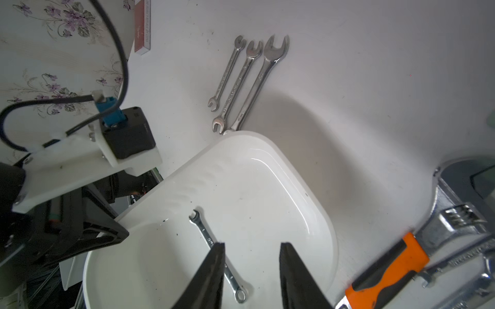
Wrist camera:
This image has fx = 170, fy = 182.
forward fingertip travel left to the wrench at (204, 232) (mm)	122
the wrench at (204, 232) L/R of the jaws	left
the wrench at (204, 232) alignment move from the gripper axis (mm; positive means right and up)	-65, -129
